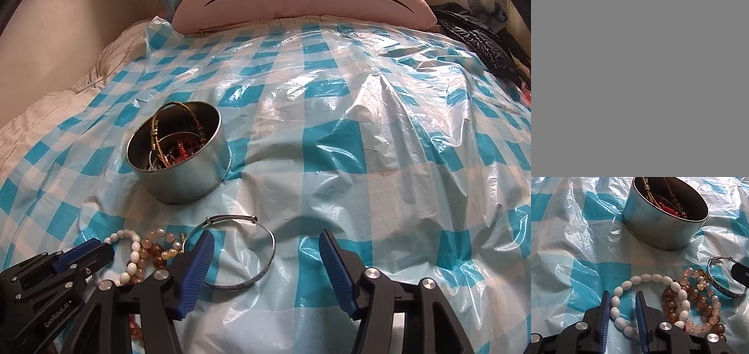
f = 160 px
estimated 3D distance, the round metal tin near (662,217) to point (746,322) (m) = 0.14
foreground pick, point (570,274) vs the round metal tin near (662,217) = point (570,274)
est. distance point (625,279) to point (665,185) (m) = 0.15
estimated depth of point (625,279) (m) = 0.14
point (577,318) camera distance (m) = 0.09
